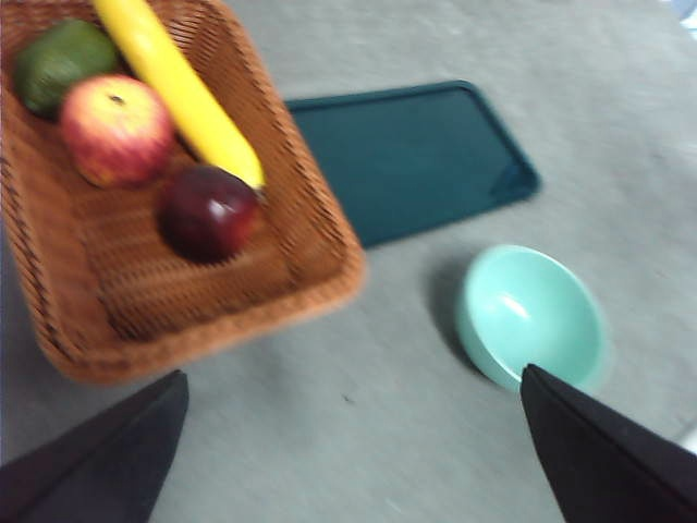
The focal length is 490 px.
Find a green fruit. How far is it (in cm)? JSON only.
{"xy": [60, 61], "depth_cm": 33.5}
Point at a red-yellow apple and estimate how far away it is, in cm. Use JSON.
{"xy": [115, 130], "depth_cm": 31.0}
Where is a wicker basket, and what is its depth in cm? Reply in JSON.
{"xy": [323, 286], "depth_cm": 32.6}
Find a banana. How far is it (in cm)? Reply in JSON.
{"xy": [180, 89], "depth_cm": 36.3}
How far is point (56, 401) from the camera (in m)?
0.296
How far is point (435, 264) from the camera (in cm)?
44.2
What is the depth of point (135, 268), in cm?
33.9
